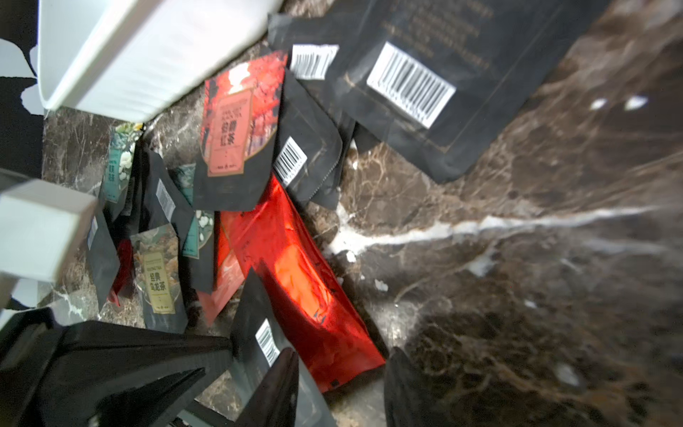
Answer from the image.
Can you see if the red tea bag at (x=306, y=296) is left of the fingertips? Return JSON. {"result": true}
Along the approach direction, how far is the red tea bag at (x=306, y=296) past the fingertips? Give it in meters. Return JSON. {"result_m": 0.024}
